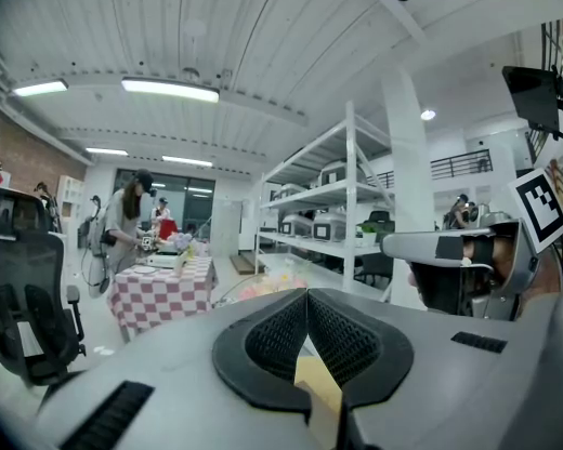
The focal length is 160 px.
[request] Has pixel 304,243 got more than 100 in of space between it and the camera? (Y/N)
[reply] N.
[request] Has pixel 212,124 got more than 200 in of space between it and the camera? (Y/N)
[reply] N.
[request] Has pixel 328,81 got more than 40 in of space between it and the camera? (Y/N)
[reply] Y.
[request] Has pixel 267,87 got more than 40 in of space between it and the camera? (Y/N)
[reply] Y.
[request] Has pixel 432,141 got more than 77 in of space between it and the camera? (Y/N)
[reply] Y.
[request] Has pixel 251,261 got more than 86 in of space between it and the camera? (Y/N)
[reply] Y.
